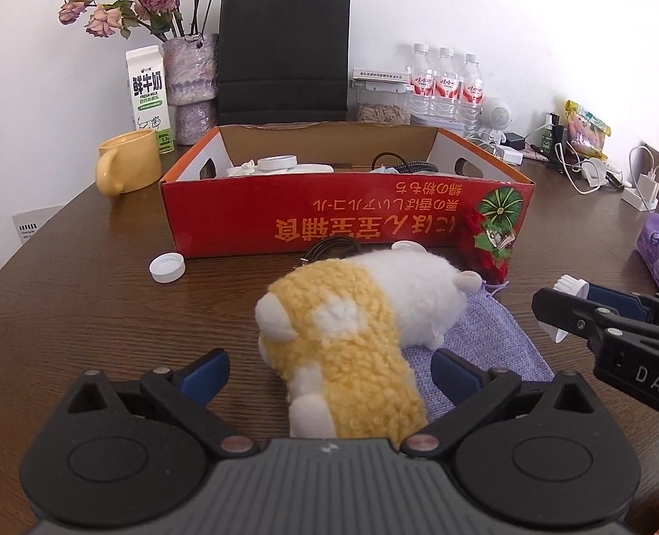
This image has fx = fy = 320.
How far is the point at x=126, y=397 from where the picture was taken? In centimeters, please. Format: JSON
Answer: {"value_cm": 7.6}
Which is closer to the camera if you compare the point at x=486, y=397 and the point at x=521, y=195? Format: JSON
Answer: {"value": "point at x=486, y=397"}
How far is the point at x=388, y=234 from me, looking through this camera? In centimeters, please. Format: JSON
Answer: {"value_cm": 26.2}
Given the point at x=252, y=329 and the point at x=196, y=437, return the one farther from the camera. Format: JSON
Answer: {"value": "point at x=252, y=329"}
